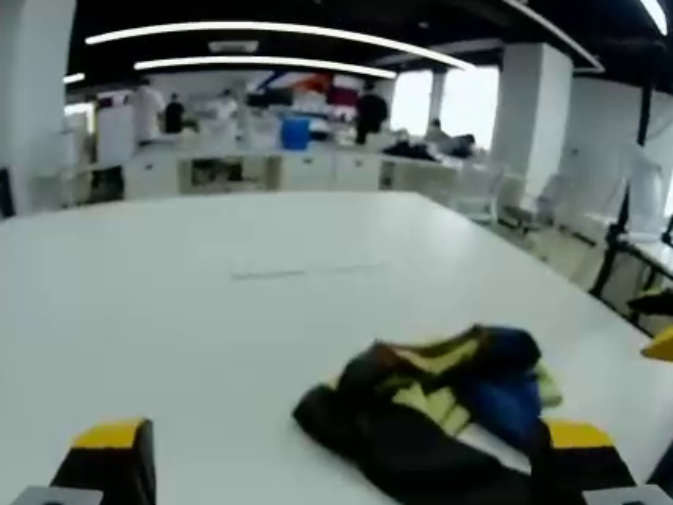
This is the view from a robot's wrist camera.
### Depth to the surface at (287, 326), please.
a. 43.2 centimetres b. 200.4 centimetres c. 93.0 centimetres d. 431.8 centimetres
a. 43.2 centimetres

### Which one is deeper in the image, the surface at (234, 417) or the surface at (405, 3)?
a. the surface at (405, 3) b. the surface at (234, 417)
a. the surface at (405, 3)

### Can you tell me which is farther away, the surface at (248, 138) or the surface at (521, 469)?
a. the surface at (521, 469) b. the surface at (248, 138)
b. the surface at (248, 138)

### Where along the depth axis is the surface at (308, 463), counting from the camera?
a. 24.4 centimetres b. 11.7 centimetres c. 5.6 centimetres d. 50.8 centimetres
a. 24.4 centimetres

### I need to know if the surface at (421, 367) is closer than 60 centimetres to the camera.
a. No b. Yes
b. Yes

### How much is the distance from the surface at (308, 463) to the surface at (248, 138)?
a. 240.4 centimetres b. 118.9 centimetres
a. 240.4 centimetres

